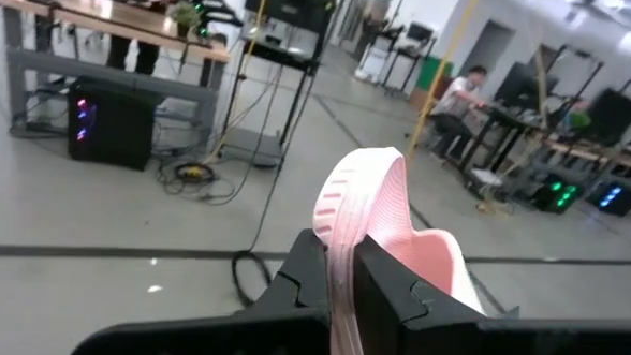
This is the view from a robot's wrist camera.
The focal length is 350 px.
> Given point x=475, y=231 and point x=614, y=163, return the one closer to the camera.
Point x=475, y=231
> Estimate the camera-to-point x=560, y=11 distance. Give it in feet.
15.6 feet
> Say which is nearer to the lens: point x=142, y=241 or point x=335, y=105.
Point x=142, y=241
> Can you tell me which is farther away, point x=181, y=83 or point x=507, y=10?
Point x=507, y=10
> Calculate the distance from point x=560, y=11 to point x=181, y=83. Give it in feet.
16.8 feet
